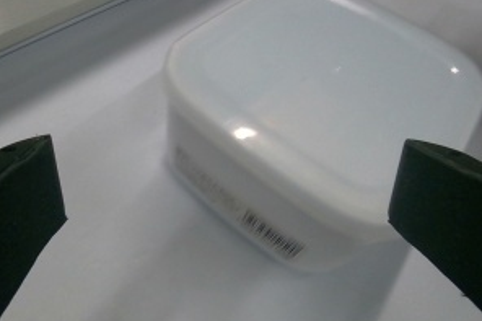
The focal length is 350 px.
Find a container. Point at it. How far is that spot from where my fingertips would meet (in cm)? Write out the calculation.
Where the fingertips would meet: at (233, 166), depth ≈ 11.2 cm
Container: at (321, 93), depth ≈ 14.5 cm
Forward = object depth - fingertip depth = 14.5 - 11.2 = 3.3 cm
Right of the fingertips ≈ 3.9 cm
Down from the fingertips ≈ -2.9 cm
Distance = √(forward² + right² + down²) = √(3.3² + 3.9² + (-2.9)²) = 5.9 cm
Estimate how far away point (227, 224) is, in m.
0.17
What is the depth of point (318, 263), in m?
0.15
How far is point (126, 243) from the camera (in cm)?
16.0
